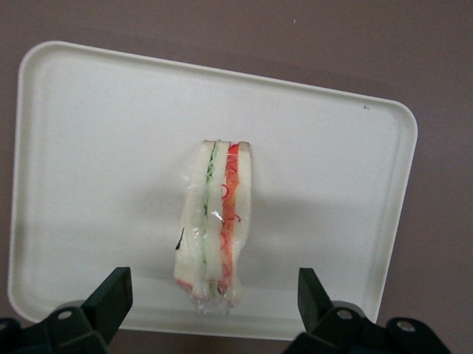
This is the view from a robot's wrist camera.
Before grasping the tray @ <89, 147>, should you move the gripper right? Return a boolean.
False
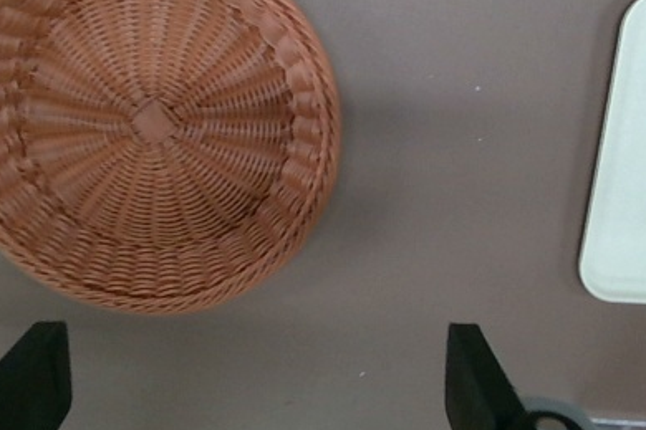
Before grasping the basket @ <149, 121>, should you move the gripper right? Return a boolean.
False
